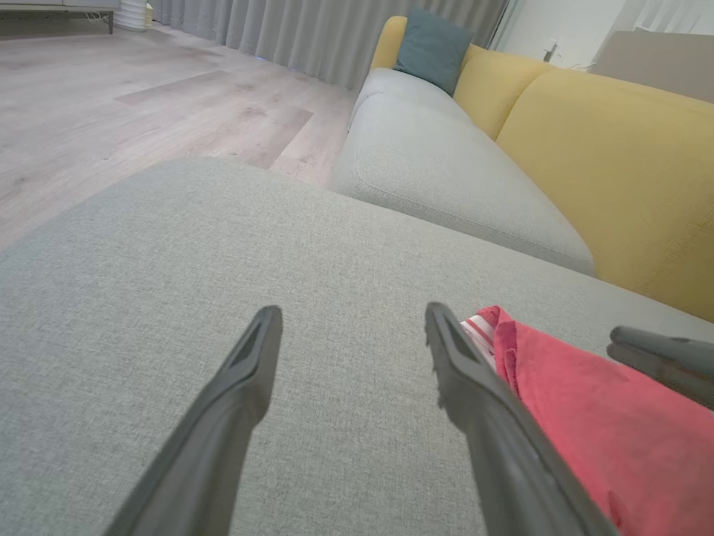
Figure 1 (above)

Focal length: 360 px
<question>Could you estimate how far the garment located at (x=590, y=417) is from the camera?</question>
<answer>23.0 cm.</answer>
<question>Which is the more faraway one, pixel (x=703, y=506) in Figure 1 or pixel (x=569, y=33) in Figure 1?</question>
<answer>Pixel (x=569, y=33) in Figure 1.</answer>
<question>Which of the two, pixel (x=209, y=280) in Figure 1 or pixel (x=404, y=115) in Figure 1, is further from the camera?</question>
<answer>Pixel (x=404, y=115) in Figure 1.</answer>
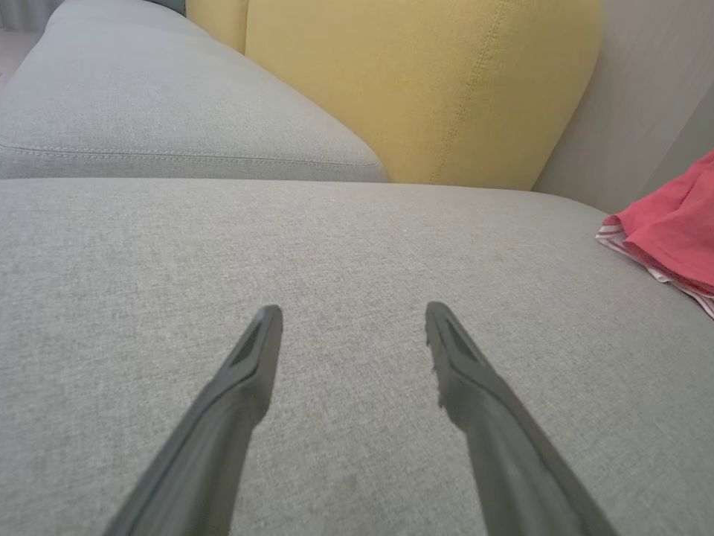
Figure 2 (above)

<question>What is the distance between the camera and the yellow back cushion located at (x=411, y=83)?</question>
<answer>62.6 cm.</answer>
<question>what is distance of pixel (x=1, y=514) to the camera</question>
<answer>9.0 cm.</answer>
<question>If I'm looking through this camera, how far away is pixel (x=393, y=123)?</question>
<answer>67.3 cm.</answer>
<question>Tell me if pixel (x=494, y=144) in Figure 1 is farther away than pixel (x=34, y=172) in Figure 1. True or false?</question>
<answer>True.</answer>
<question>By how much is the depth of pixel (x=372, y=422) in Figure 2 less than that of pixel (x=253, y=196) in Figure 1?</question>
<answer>27.0 cm.</answer>
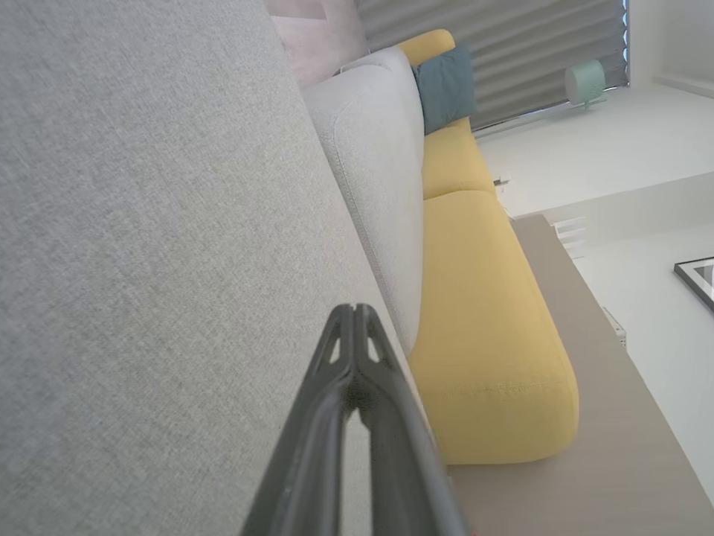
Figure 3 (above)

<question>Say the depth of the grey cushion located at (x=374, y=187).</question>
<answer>67.7 cm.</answer>
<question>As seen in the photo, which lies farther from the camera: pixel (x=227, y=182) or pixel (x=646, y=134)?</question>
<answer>Pixel (x=646, y=134).</answer>
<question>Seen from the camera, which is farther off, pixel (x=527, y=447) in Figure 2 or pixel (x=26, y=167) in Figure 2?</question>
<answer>Pixel (x=26, y=167) in Figure 2.</answer>
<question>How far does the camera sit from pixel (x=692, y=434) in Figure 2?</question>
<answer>18.8 cm.</answer>
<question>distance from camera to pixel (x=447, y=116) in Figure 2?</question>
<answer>58.7 cm.</answer>
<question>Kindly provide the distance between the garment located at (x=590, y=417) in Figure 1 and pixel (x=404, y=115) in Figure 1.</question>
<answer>110.1 cm.</answer>
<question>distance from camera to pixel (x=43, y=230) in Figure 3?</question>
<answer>12.0 cm.</answer>
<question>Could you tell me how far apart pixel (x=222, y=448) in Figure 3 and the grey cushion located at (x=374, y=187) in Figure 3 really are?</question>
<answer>56.6 cm.</answer>
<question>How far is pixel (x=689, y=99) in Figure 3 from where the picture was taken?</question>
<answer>254.6 cm.</answer>
